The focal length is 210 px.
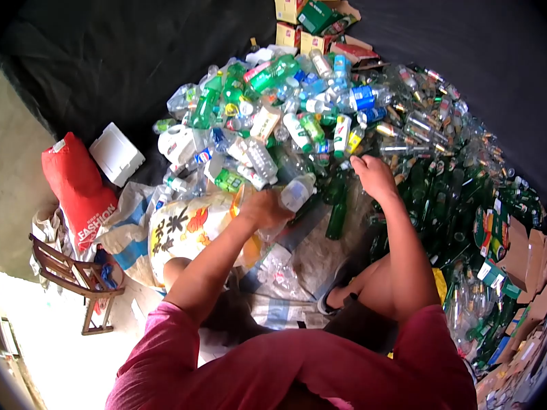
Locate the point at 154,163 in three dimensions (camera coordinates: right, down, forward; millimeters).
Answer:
(-700, -239, 1076)

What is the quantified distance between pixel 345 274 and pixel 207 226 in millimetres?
554

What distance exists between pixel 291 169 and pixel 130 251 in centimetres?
85.5

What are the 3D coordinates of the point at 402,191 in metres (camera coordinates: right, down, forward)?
(0.652, -0.064, 0.920)

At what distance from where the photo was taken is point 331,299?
2.434 ft

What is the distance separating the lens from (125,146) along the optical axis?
0.879 m

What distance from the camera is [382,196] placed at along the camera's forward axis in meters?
0.378

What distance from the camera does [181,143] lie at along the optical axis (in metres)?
0.940

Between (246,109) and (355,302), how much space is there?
89.6 centimetres

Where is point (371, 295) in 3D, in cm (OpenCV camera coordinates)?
(22.8, 21.7, 42.6)

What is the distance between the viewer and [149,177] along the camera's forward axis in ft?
3.528

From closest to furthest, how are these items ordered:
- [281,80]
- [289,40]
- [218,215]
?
1. [218,215]
2. [281,80]
3. [289,40]

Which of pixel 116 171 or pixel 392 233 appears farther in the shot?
pixel 116 171

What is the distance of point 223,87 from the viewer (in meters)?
0.922

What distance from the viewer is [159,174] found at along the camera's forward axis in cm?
108.2

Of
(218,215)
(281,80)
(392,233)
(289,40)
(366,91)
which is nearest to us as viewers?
(392,233)

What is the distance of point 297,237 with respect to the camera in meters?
0.943

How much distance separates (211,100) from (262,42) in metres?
0.830

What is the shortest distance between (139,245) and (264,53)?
1.479 meters

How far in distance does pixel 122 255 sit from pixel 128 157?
0.498 metres

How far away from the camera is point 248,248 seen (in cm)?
68.8

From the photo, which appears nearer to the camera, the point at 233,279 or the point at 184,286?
the point at 184,286
